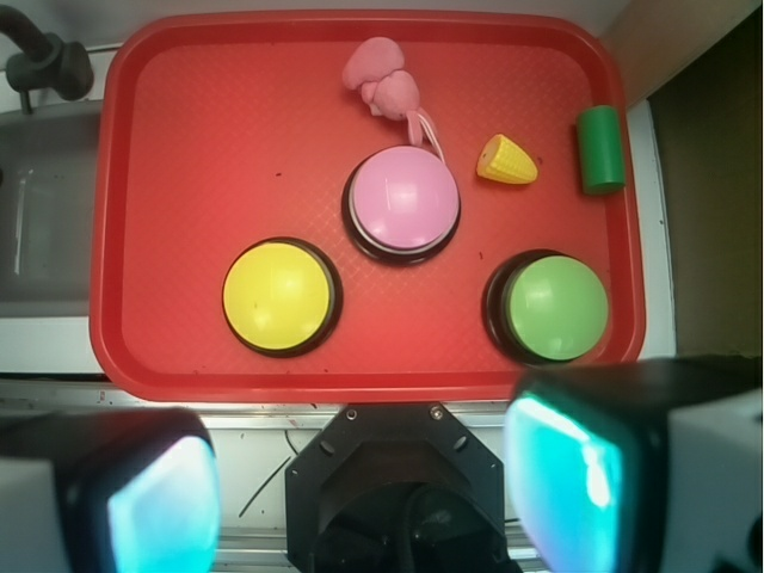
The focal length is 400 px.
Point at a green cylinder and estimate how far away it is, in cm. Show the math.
Location: (601, 151)
Opposite edges: (596, 107), (605, 193)
Size in pixels = sqrt((605 - 596)^2 + (193 - 107)^2) = 86 px
Real size: about 6.5 cm
Distance = focal length * real size / size in pixels = 400 * 6.5 / 86 = 30.2 cm
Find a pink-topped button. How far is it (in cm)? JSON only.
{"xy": [404, 203], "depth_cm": 25.8}
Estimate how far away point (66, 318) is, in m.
0.299
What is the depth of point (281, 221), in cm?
29.5
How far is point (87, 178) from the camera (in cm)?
31.0
